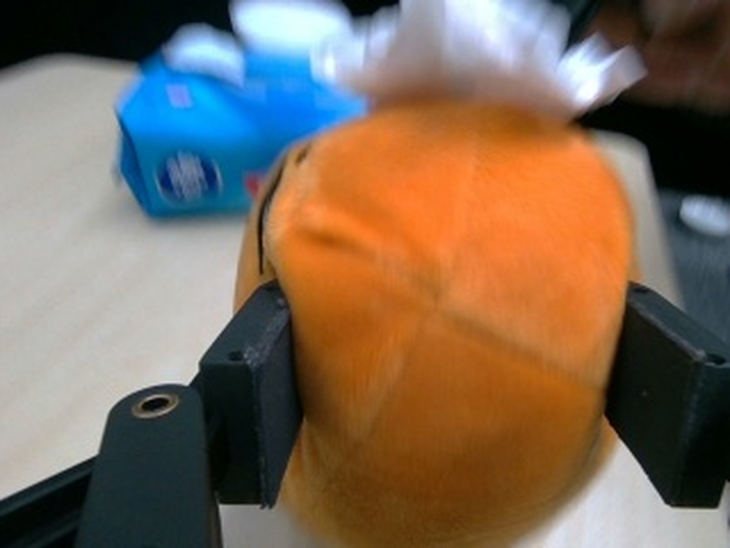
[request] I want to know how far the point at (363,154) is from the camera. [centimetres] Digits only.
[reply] 8.4
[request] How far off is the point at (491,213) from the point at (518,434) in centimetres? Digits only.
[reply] 3.5
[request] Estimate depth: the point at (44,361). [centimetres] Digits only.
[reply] 23.3
